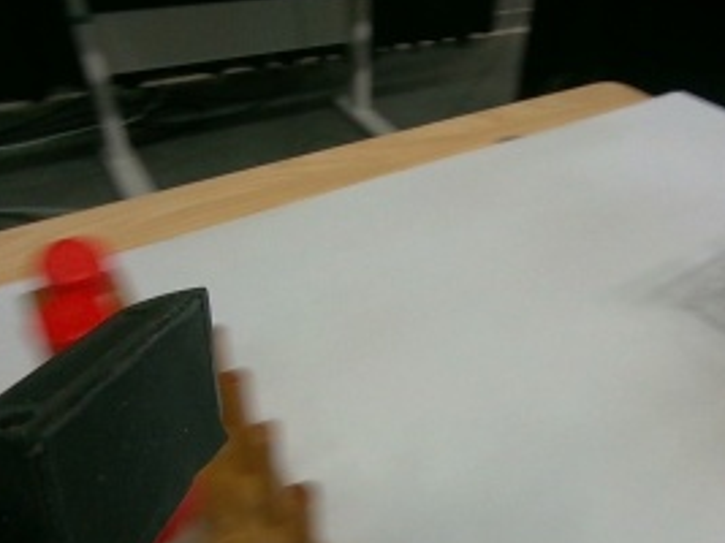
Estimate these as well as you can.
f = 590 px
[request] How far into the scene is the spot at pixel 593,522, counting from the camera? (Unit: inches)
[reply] The camera is 10 in from the spot at pixel 593,522.
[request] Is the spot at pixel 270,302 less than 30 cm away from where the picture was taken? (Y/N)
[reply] N
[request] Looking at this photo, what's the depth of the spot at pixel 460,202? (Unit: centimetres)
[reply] 47 cm, roughly.
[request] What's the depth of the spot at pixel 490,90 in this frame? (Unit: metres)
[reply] About 2.21 m.
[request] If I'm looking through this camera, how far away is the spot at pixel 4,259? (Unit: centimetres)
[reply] About 44 cm.
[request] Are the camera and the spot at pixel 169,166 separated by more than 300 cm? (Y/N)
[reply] N
